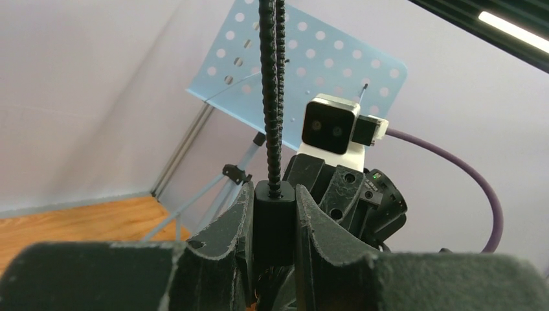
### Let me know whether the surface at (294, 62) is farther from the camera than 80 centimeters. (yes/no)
no

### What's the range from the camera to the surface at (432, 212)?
74.2 centimeters or so.

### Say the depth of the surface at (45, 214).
Looks like 62.2 centimeters.

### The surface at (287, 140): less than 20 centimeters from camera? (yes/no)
no

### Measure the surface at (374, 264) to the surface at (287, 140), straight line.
55.3 centimeters

